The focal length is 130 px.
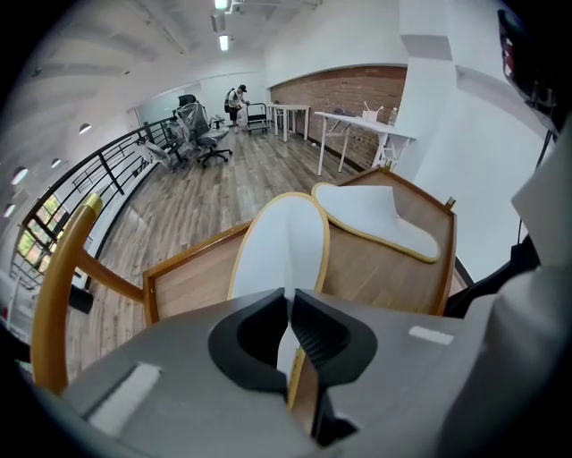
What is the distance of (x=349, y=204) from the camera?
0.732ft

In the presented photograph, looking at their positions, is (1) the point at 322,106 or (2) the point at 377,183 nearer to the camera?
(2) the point at 377,183

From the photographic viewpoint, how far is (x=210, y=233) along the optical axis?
41.61 inches

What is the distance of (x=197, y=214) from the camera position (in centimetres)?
121.7

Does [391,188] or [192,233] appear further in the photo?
[192,233]

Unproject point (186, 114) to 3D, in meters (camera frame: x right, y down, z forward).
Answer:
(-1.557, -1.688, 1.437)

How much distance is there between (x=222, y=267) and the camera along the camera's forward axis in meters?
0.17

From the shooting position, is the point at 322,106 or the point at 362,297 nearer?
the point at 362,297

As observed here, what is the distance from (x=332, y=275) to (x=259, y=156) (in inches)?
96.02

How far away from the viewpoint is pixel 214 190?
4.871 feet

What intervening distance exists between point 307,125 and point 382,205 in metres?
3.32

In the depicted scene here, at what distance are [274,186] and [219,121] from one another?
1.72m

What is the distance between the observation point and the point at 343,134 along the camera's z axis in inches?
54.15

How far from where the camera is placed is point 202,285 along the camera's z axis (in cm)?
14.8

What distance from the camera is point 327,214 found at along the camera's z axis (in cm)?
22.3

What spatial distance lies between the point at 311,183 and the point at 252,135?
9.587 feet

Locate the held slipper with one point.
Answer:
(281, 251)

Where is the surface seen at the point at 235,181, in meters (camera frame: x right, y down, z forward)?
(-0.661, -0.550, 1.619)
